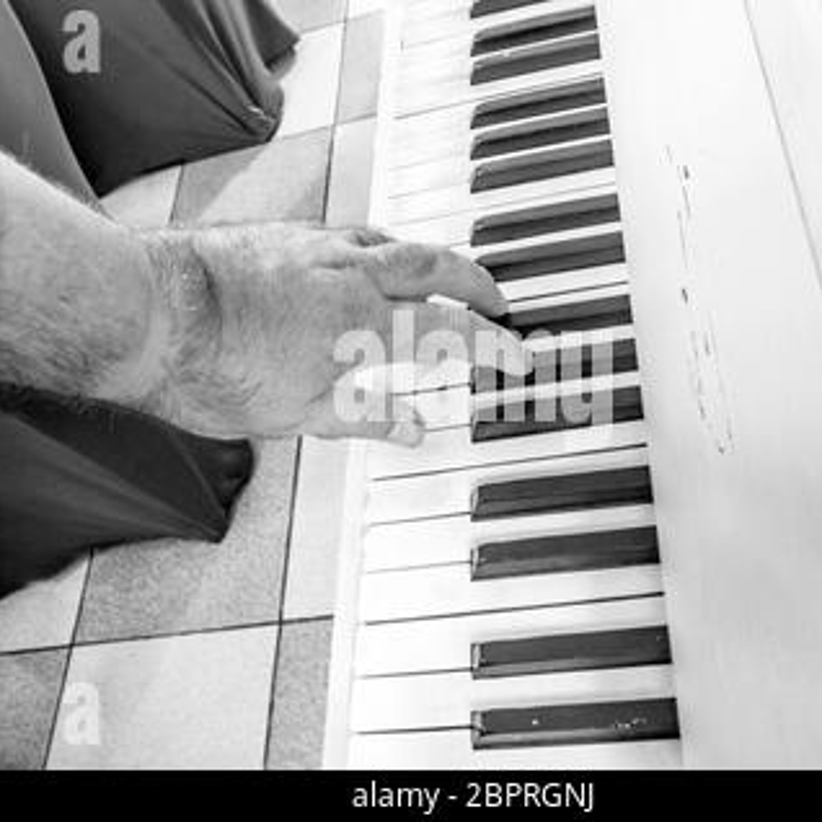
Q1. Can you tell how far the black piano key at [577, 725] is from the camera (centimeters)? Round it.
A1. Close to 50 centimeters.

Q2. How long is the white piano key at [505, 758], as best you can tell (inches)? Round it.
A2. around 6 inches

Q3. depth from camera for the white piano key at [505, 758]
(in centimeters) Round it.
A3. Roughly 51 centimeters.

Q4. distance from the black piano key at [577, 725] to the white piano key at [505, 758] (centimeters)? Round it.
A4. Looks like 4 centimeters.

